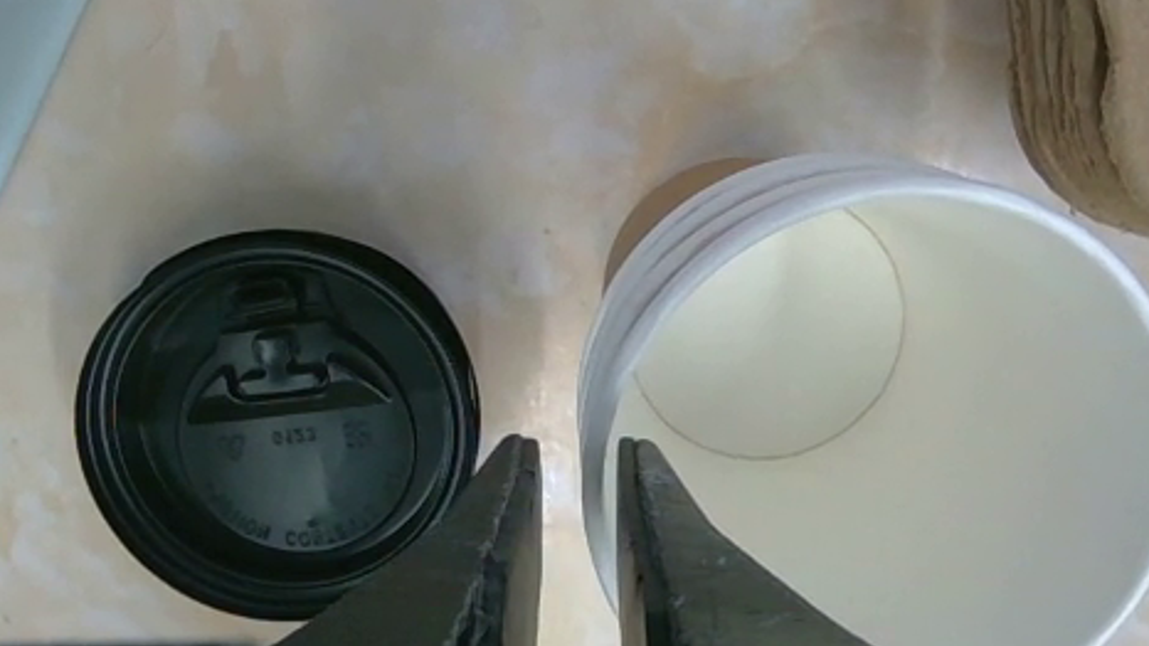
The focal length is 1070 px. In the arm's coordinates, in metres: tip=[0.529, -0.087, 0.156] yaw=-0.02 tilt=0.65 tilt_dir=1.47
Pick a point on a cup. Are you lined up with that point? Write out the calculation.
Cup: at (883, 348)
Spot straight below the gripper: (547, 292)
Gap right in the image ≈ 0.067 m
Gap up in the image ≈ -0.001 m
Image right, in the arm's axes = (cos(yaw), sin(yaw)) = (cos(-0.02), sin(-0.02)) = (1.000, -0.020)
Image up, in the arm's axes = (-sin(yaw), cos(yaw)) = (0.020, 1.000)
Move = gap right * image right + gap up * image up = 0.067 * (1.000, -0.020) + (-0.001) * (0.020, 1.000) = (0.067, -0.002) m
Target = tip + move = (0.529, -0.087) + (0.067, -0.002) = (0.596, -0.089) m
Distance to move = sqrt(0.067^2 + (-0.002)^2) = 0.067 m
Lined up (within 0.02 m)? 0.067 >= 0.02, so no
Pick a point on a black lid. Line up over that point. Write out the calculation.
Black lid: at (279, 398)
Spot straight below the gripper: (547, 292)
Gap right in the image ≈ -0.066 m
Gap up in the image ≈ -0.022 m
Image right, in the arm's axes = (cos(yaw), sin(yaw)) = (cos(-0.02), sin(-0.02)) = (1.000, -0.020)
Image up, in the arm's axes = (-sin(yaw), cos(yaw)) = (0.020, 1.000)
Move = gap right * image right + gap up * image up = -0.066 * (1.000, -0.020) + (-0.022) * (0.020, 1.000) = (-0.066, -0.021) m
Target = tip + move = (0.529, -0.087) + (-0.066, -0.021) = (0.463, -0.108) m
Distance to move = sqrt((-0.066)^2 + (-0.021)^2) = 0.069 m
Lined up already (within 0.02 m)? 0.069 >= 0.02, so no
